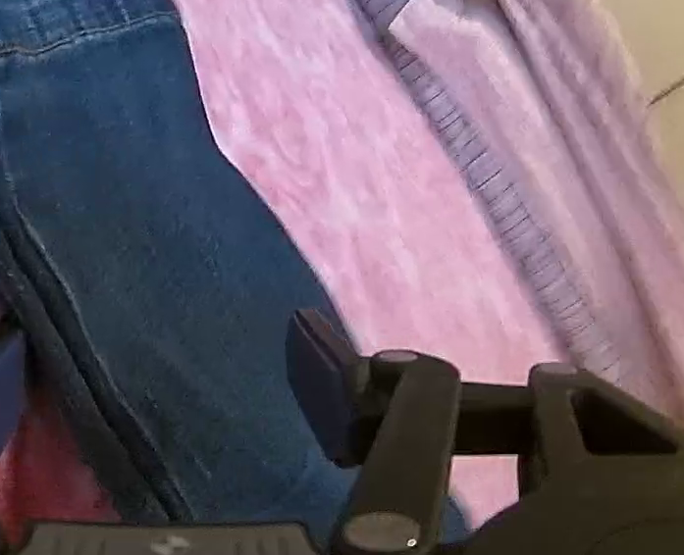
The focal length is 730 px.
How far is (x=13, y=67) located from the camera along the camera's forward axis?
6.15 inches

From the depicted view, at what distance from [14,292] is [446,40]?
722 millimetres

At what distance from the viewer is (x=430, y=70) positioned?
80.5 centimetres

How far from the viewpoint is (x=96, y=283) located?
16.5 cm

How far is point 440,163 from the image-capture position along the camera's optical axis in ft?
2.567

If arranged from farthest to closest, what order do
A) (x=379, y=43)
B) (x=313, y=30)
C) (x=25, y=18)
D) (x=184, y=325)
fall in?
(x=379, y=43) → (x=313, y=30) → (x=184, y=325) → (x=25, y=18)

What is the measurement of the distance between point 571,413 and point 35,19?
160 millimetres

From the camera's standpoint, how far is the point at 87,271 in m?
0.164

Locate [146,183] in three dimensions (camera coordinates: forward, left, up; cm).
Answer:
(20.3, 5.6, 2.7)

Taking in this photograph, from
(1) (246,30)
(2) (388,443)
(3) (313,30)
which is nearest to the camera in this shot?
(2) (388,443)

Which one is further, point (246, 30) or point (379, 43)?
point (379, 43)

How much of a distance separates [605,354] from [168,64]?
84.8 cm

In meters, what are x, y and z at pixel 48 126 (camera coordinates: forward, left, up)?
(0.167, 0.072, 0.037)

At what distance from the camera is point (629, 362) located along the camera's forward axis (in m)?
0.947

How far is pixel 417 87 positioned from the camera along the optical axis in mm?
826

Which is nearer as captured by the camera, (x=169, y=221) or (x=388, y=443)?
(x=388, y=443)

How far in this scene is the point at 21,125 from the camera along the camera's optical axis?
15.6 cm

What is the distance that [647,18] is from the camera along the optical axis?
7.307 ft

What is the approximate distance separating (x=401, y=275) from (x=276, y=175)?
0.153m

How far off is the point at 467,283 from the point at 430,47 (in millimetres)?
296

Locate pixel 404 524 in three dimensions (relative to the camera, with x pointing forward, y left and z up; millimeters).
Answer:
(69, -7, -24)

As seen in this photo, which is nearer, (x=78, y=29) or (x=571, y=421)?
(x=571, y=421)

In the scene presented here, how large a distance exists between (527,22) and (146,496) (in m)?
0.771
